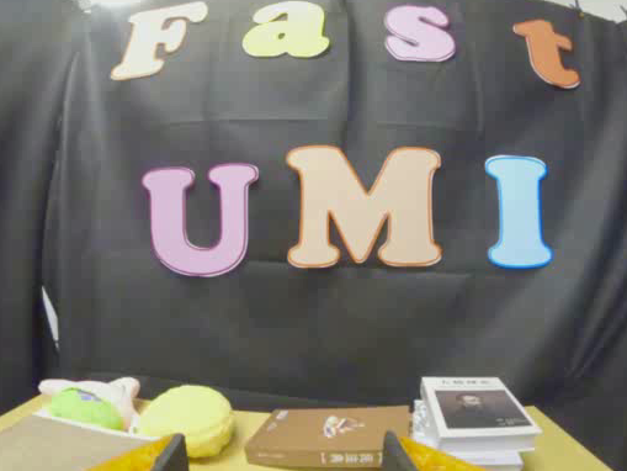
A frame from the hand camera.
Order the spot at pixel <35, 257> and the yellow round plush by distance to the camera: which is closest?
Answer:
Pretty sure it's the yellow round plush.
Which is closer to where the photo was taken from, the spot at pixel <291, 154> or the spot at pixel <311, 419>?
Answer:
The spot at pixel <311, 419>.
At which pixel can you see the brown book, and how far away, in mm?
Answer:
<320, 438>, 575 mm
